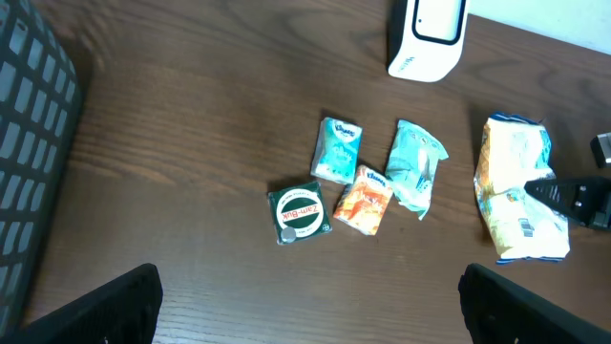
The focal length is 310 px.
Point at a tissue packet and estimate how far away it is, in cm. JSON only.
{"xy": [336, 151], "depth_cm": 37.7}
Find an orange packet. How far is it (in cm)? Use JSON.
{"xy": [363, 200], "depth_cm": 37.5}
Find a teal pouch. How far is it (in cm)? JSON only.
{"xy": [414, 172], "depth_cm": 38.7}
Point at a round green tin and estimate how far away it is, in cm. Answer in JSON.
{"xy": [301, 212], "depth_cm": 36.3}
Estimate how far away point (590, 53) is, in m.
0.561
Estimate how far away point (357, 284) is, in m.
0.386
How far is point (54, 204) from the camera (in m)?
0.330
